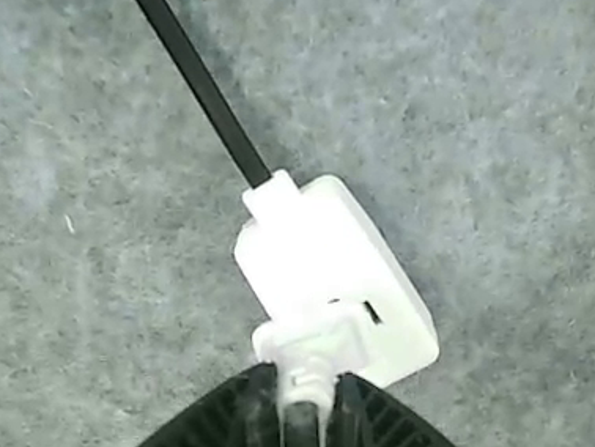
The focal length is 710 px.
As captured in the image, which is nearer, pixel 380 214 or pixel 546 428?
pixel 380 214

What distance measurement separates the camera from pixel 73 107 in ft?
0.55

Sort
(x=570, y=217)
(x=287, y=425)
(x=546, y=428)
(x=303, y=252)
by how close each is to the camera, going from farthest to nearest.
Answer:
(x=546, y=428) → (x=570, y=217) → (x=303, y=252) → (x=287, y=425)

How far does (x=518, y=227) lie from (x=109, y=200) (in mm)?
99

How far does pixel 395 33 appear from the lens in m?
0.16

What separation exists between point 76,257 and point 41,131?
0.102ft

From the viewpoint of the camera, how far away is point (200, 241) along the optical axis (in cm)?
17.6

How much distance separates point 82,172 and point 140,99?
0.02m

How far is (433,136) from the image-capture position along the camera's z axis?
164mm

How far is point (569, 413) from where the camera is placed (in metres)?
0.19

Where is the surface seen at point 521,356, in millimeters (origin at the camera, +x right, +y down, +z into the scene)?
(60, 35, 184)

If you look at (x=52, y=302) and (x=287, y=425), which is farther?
(x=52, y=302)

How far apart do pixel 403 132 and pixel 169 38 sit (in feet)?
0.18

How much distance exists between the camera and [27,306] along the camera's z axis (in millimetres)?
184

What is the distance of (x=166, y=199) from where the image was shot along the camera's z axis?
173 mm

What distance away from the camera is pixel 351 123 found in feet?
0.54

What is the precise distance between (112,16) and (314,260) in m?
0.07

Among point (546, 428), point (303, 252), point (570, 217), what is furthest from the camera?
point (546, 428)

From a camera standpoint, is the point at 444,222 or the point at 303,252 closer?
the point at 303,252

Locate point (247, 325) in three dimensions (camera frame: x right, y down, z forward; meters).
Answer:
(-0.013, 0.026, 0.184)

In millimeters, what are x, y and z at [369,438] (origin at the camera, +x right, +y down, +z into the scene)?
(11, 35, 112)

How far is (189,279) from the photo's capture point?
0.18 m

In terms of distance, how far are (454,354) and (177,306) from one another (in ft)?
0.24
